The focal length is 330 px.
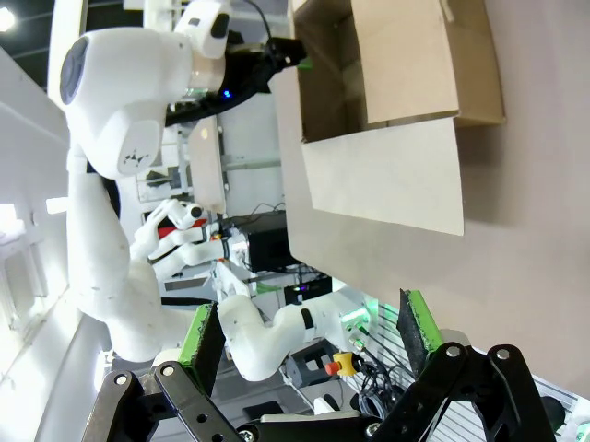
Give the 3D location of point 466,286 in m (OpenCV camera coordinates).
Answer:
(0.241, 0.082, 0.428)

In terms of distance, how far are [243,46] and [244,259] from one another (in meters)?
1.62

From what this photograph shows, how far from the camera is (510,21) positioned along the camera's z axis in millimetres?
281

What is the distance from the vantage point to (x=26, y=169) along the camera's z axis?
2.71 m

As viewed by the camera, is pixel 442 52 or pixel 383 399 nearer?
pixel 442 52

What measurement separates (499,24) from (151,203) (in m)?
5.85

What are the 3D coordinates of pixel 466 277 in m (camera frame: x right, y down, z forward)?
(0.241, 0.069, 0.426)

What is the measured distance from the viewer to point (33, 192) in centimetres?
287.8

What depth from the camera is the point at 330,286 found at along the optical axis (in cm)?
221.0

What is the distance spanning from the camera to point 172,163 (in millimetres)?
5505

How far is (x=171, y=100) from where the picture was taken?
31.8 cm

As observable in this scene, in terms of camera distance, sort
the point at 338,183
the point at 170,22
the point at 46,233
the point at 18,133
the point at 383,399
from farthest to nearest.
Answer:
the point at 170,22 > the point at 46,233 > the point at 18,133 > the point at 383,399 > the point at 338,183

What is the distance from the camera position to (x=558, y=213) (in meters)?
0.29

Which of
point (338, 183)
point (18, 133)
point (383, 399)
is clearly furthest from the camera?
point (18, 133)

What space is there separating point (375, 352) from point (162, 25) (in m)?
5.27

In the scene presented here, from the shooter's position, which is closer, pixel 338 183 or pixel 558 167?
pixel 558 167

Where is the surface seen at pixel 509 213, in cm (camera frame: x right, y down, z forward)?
(25.9, -1.9, 34.9)

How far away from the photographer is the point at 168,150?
545.4 cm

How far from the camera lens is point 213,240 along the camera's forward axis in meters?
2.03

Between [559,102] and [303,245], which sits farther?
[303,245]

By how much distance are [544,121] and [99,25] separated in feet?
24.52

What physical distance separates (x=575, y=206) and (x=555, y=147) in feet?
0.22

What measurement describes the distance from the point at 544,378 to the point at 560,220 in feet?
0.66
